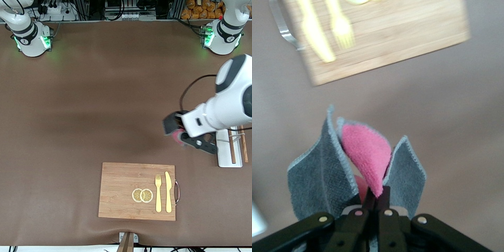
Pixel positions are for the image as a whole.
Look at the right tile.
From where this photo was taken, how far away is the cloth at column 359, row 153 in cm? Answer: roughly 14.5 centimeters
Need to know if the spot at pixel column 298, row 142 is further from the camera than the spot at pixel column 314, row 145. Yes or no? Answer: yes
How much is the distance from the cloth at column 359, row 153 to the spot at pixel column 296, row 109 in cm? Answer: roughly 29.0 centimeters
Quick check: how far is the spot at pixel column 253, row 135 from the spot at pixel column 433, row 83 in cm? Answer: roughly 37.3 centimeters
Where along the depth axis is the spot at pixel column 296, row 109, counting from the camera in cm? Answer: roughly 39.4 centimeters
The spot at pixel column 298, row 142 to the spot at pixel column 498, row 49, how far in cm? Answer: roughly 48.8 centimeters
If you stretched a string from the spot at pixel column 497, row 45 straight to the spot at pixel column 314, row 145, how long would it be in cm? Answer: roughly 48.2 centimeters
What is the distance between the camera and the spot at pixel column 497, row 45 in cm? Answer: roughly 45.5 centimeters
